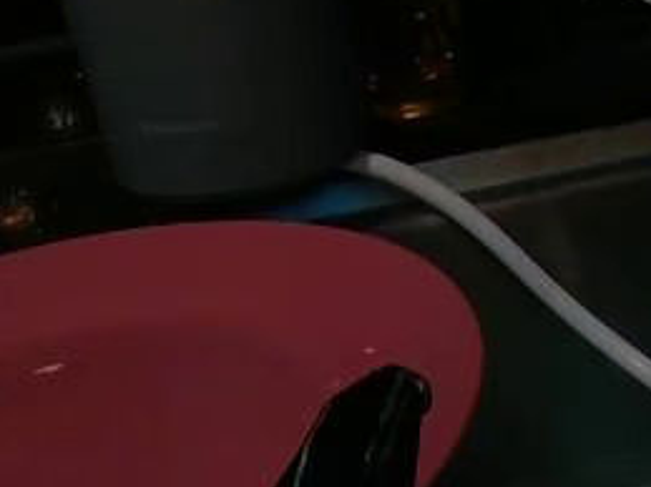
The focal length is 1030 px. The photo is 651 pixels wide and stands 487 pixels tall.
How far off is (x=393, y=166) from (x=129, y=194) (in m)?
0.113

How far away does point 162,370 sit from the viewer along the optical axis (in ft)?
0.983

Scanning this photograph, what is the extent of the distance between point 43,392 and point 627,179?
279 millimetres

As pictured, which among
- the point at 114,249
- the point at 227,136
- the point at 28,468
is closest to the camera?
the point at 28,468

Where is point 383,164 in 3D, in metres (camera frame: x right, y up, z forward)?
(0.026, 0.035, 0.459)

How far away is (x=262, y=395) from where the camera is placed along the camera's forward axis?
27.3cm

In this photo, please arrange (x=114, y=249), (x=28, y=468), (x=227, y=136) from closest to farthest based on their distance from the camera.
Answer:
(x=28, y=468) → (x=114, y=249) → (x=227, y=136)

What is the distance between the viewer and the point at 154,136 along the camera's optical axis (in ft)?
1.402

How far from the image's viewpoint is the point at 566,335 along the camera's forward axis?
479 mm

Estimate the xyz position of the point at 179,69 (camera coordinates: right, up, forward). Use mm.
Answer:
(-54, 66, 413)

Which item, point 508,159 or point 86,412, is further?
point 508,159

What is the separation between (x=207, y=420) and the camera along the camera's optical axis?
0.891 feet

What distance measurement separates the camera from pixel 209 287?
0.322 m

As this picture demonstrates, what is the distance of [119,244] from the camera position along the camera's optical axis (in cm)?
34.6

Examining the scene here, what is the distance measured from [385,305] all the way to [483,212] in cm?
21.0

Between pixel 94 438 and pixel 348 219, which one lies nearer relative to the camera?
pixel 94 438

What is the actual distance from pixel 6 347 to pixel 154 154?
0.127m

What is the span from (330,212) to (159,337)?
0.157 m

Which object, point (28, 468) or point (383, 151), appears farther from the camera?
point (383, 151)

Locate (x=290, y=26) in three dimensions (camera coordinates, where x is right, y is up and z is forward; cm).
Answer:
(-1.2, 8.5, 41.7)

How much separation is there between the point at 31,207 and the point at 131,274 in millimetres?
154

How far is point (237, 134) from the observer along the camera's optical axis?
42.2cm

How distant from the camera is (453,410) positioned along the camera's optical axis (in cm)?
18.6
